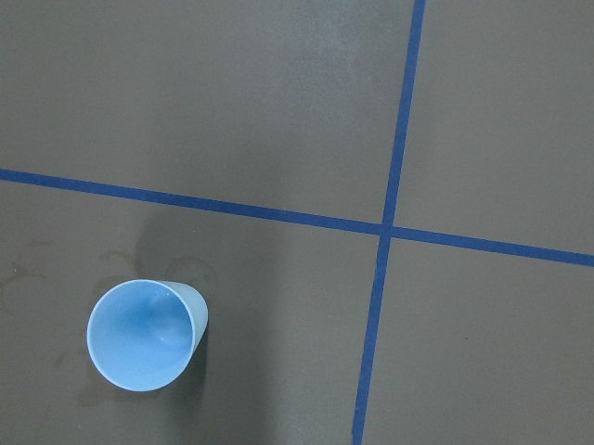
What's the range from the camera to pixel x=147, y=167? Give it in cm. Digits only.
38.5

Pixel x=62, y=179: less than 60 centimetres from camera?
yes

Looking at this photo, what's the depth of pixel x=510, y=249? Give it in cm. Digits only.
37.7

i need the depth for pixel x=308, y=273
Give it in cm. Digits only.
37.8

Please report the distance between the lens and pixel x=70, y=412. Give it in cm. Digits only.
37.7

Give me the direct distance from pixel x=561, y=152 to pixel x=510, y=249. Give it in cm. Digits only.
9.8

